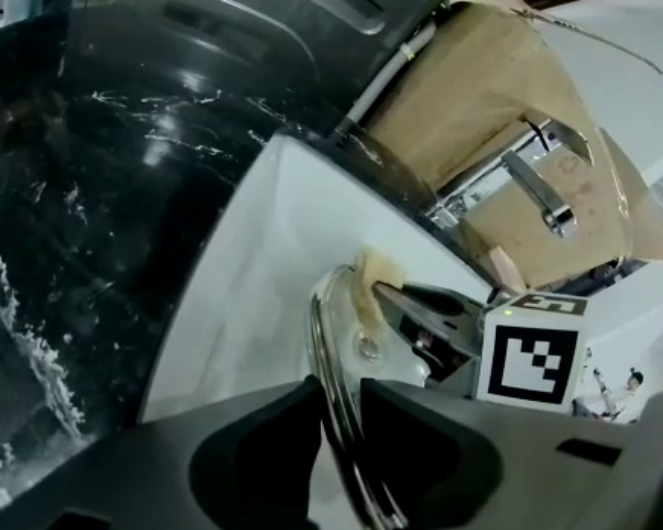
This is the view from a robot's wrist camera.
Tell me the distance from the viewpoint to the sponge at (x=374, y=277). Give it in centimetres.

Depth: 24.6 cm.

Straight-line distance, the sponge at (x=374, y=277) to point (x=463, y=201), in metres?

Approximately 0.151 m.

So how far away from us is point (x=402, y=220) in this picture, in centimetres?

It's about 24.2 cm away.

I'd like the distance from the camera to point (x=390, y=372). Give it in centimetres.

The depth is 29.6 cm.

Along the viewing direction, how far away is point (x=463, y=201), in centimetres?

Somewhere near 25.9 cm.

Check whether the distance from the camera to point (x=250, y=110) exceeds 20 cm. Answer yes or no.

no

